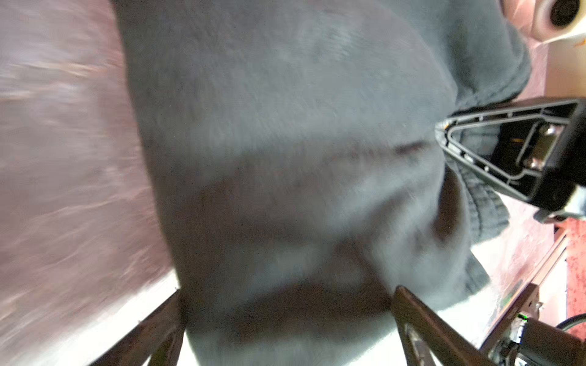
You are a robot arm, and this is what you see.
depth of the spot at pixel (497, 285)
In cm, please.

32.0 cm

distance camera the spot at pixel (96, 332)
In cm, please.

10.2 cm

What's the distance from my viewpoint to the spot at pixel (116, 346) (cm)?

6.4 cm

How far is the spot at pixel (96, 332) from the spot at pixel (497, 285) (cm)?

48.0 cm

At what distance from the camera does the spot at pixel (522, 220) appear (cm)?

35.4 cm

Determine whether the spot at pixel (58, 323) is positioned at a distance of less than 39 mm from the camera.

No

